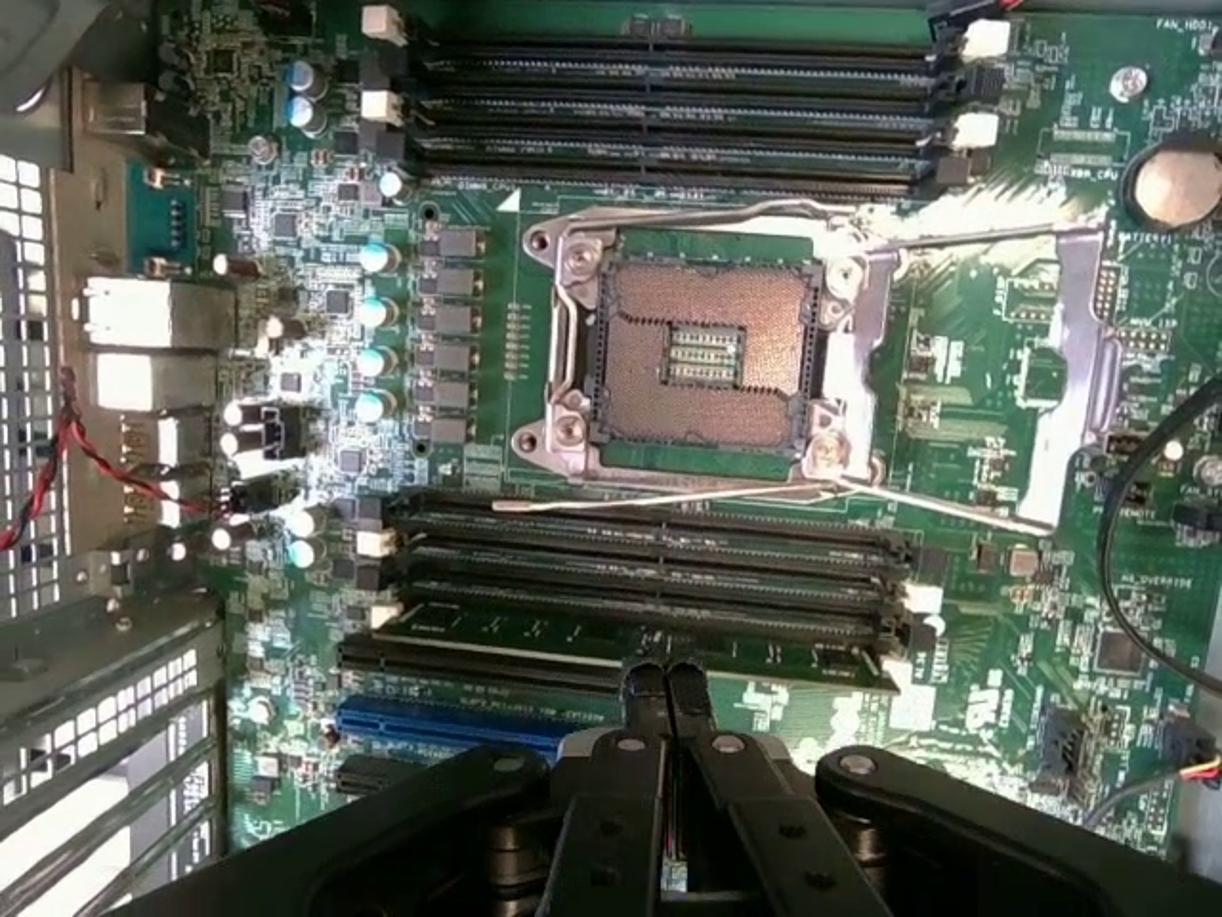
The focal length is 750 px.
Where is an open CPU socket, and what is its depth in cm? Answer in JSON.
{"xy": [695, 354], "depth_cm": 20.5}
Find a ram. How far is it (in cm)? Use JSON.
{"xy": [638, 640], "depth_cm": 21.4}
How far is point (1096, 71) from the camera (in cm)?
18.4
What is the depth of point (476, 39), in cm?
19.8
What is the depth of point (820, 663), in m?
0.199
